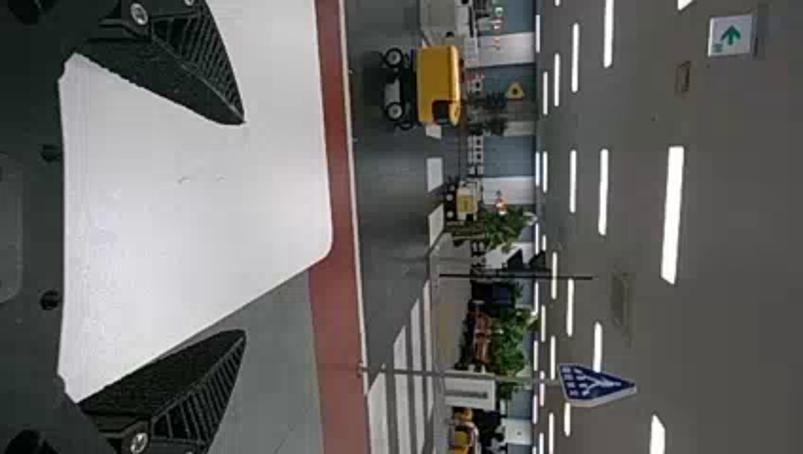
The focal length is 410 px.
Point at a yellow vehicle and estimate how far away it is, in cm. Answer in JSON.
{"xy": [436, 59], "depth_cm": 401.9}
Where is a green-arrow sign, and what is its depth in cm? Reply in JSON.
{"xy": [731, 34], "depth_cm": 253.6}
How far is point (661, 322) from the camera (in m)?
4.105
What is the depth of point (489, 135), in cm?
1461.0
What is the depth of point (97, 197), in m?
0.278
